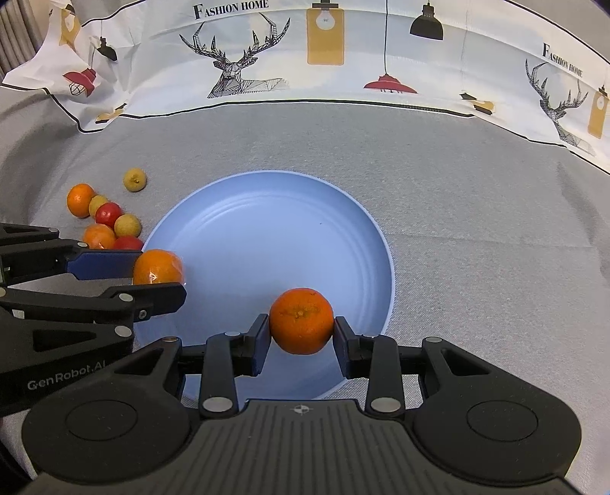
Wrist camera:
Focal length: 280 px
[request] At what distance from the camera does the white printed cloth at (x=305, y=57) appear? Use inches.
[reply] From where the picture was taken, the white printed cloth at (x=305, y=57) is about 15 inches away.
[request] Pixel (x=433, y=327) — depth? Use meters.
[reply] Pixel (x=433, y=327) has a depth from the camera of 0.20 meters.
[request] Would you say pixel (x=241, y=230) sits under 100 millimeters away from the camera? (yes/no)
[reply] No
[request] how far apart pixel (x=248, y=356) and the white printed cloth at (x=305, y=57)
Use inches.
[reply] As the crow flies, pixel (x=248, y=356) to the white printed cloth at (x=305, y=57) is 19 inches.
